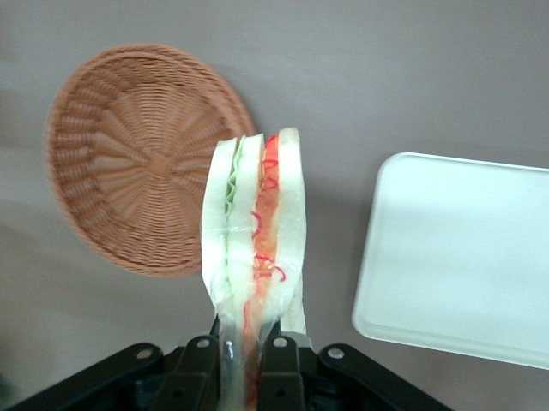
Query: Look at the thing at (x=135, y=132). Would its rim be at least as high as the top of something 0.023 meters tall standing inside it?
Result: yes
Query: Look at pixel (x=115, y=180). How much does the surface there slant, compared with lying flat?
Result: about 1°
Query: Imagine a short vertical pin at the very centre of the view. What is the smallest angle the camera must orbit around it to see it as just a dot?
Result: about 15°
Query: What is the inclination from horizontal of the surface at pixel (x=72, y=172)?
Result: about 55°
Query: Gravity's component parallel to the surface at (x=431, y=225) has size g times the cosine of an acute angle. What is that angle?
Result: about 90°
